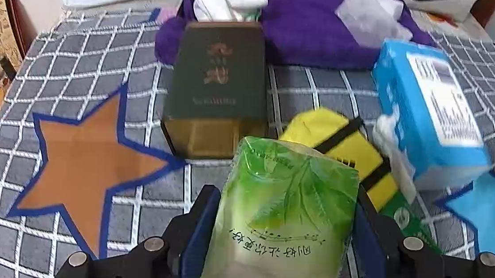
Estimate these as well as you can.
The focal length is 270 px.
If a torch held at the camera lights two identical objects, which ends up lit more strongly, the blue tissue pack at 428,115 or the green soft tissue pack at 282,231? Answer: the green soft tissue pack
If this shot were printed on clear film and looked at from the front, would the yellow pouch appear on the left or right of the blue tissue pack at 428,115? Answer: left
First claim: the green soft tissue pack at 282,231 is nearer the camera than the yellow pouch. Second claim: the yellow pouch is nearer the camera than the green soft tissue pack at 282,231. Which is false, the first claim or the second claim? Answer: the second claim
Which half of the frame is the better place to drop a tool that must not touch the yellow pouch, right or left? Answer: left
